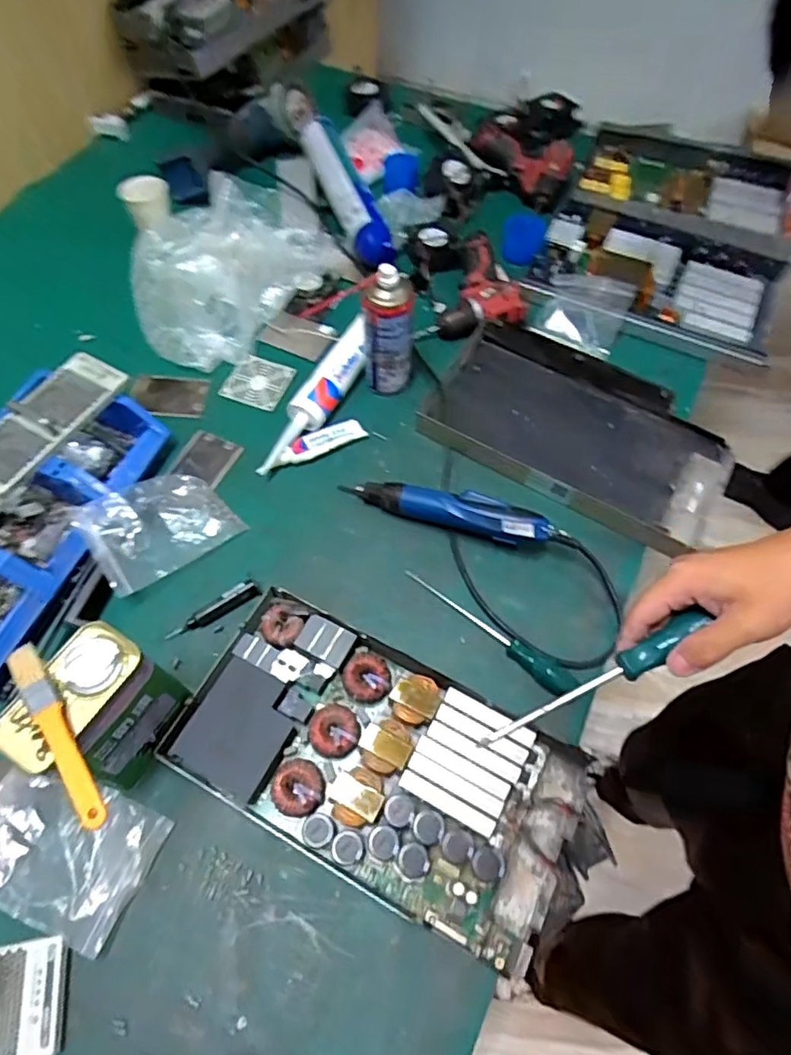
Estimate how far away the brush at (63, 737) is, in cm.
44.8
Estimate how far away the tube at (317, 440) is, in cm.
78.6
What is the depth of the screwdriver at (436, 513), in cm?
72.6
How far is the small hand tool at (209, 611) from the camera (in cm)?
67.6
